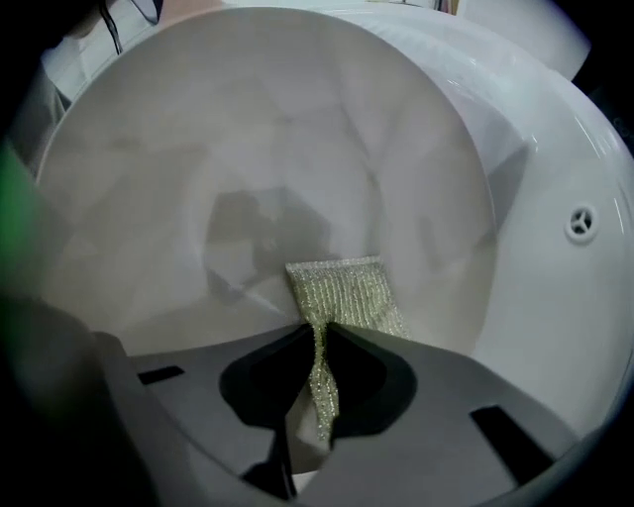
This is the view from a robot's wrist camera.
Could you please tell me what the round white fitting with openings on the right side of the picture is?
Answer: The sink's overflow drain
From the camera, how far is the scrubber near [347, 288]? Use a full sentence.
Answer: In camera coordinates, the scrubber near [347, 288] has a depth of 4.8 inches.
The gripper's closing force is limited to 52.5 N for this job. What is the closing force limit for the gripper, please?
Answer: 52.5 N
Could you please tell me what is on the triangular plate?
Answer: The plate is round, not triangular.
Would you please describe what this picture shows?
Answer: A gripper with black fingertips holds a shiny yellow-green scrubber against a large round pale plate in a white sink.
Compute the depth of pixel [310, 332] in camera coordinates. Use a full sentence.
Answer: In camera coordinates, pixel [310, 332] has a depth of 3.9 inches.
